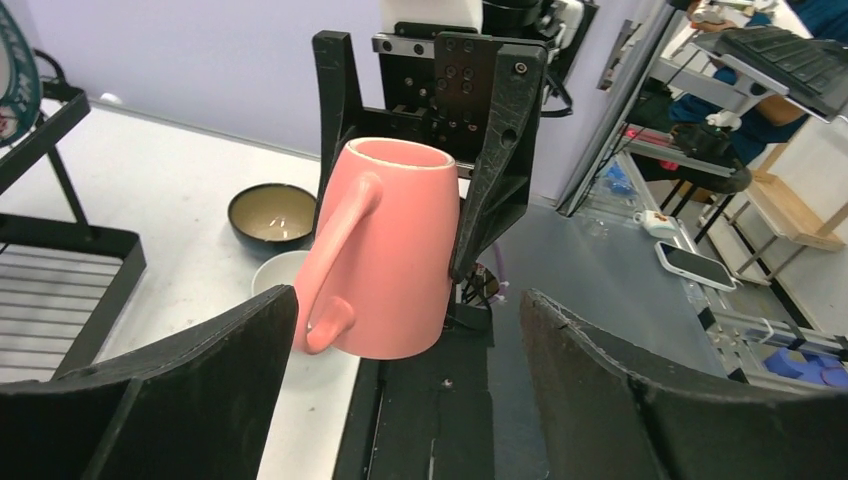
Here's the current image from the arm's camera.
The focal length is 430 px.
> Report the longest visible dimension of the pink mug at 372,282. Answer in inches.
Best guess, 4.6 inches.
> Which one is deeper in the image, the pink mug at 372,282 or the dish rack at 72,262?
The farther one is the dish rack.
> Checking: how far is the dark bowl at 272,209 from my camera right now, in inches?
24.7 inches.
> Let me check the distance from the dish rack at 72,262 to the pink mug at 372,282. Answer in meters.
The distance is about 0.522 meters.
